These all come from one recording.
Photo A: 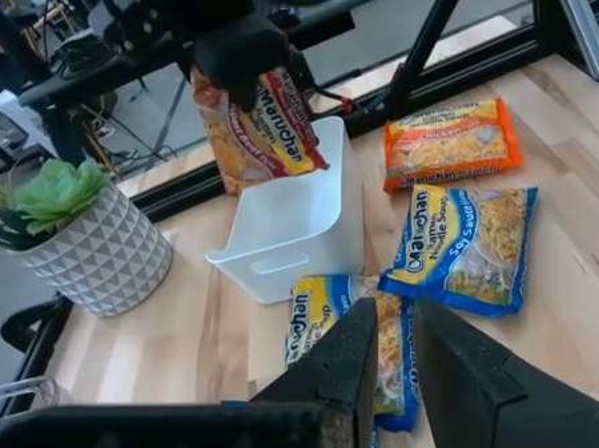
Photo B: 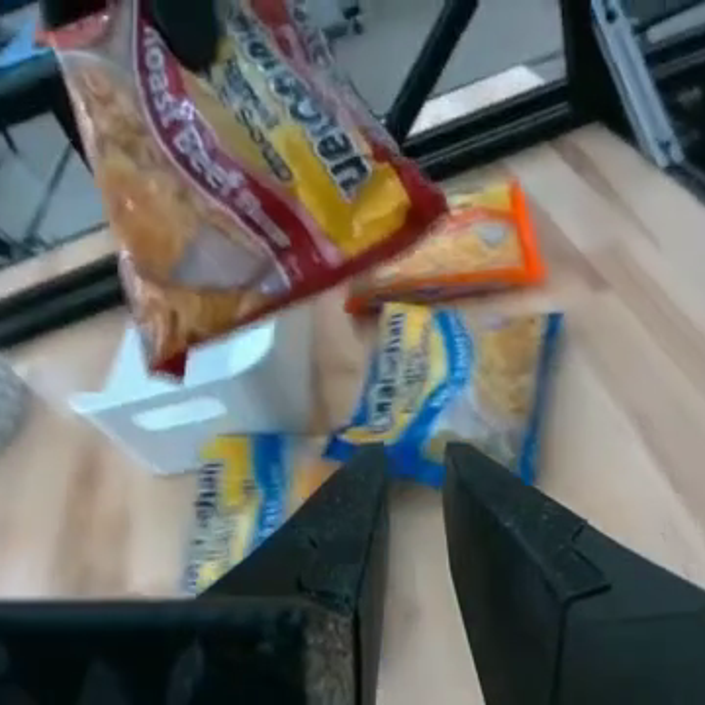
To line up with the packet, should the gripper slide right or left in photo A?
right

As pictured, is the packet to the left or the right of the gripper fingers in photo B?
right

